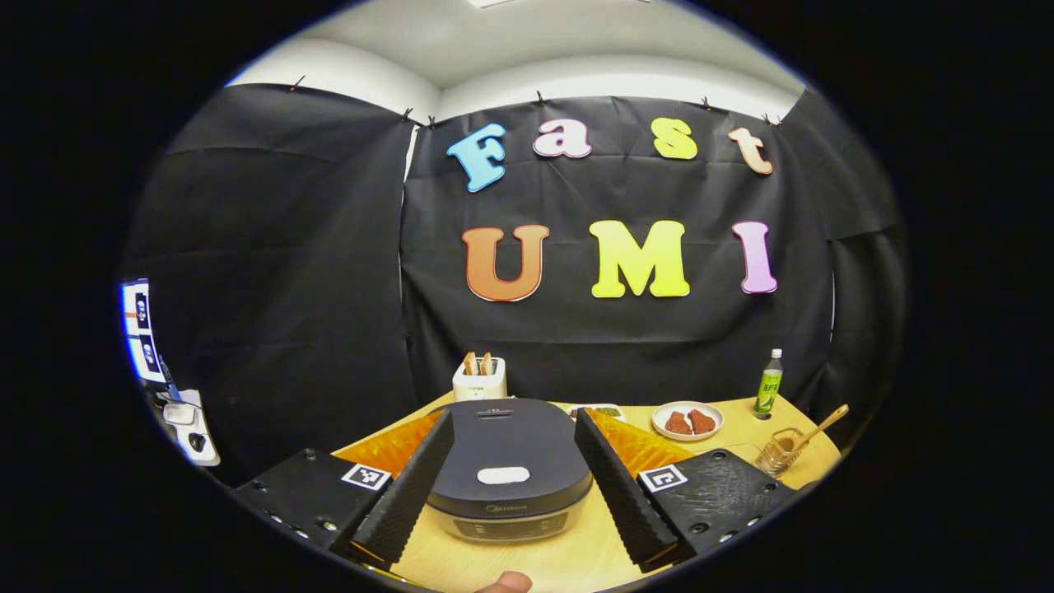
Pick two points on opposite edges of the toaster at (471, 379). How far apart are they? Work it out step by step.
True span: about 12.0 cm
Edges: (452, 381), (505, 377)
Span in pixels = sqrt((505 - 452)^2 + (381 - 377)^2) = 53 px
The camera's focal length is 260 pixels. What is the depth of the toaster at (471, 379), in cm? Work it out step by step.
Depth = focal length * true span / span in pixels = 260 * 12.0 / 53 = 58.9 cm
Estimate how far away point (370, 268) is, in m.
0.84
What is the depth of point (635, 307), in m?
0.82
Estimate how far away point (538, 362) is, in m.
0.87
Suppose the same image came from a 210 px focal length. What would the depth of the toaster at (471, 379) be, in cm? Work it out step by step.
Depth = focal length * true span / span in pixels = 210 * 12.0 / 53 = 47.5 cm
